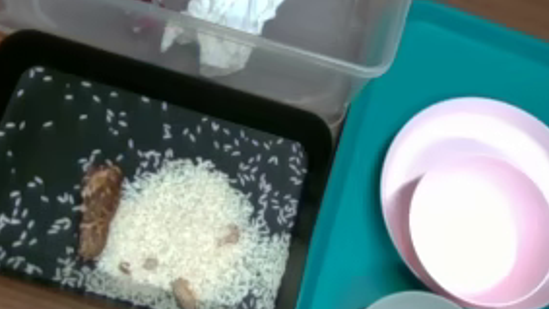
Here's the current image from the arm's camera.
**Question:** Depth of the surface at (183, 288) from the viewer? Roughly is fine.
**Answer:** I'd say 47 centimeters.

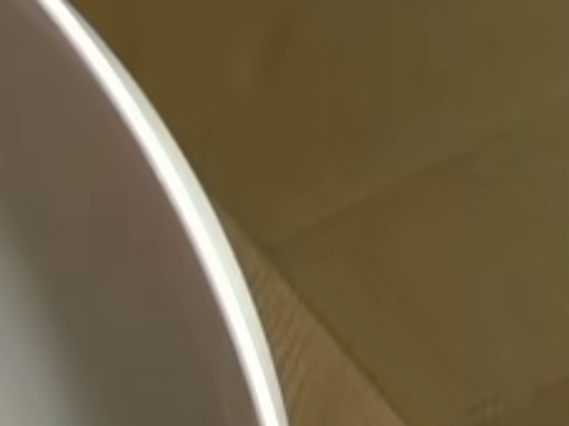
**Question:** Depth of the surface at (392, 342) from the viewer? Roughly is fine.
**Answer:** I'd say 53 centimeters.

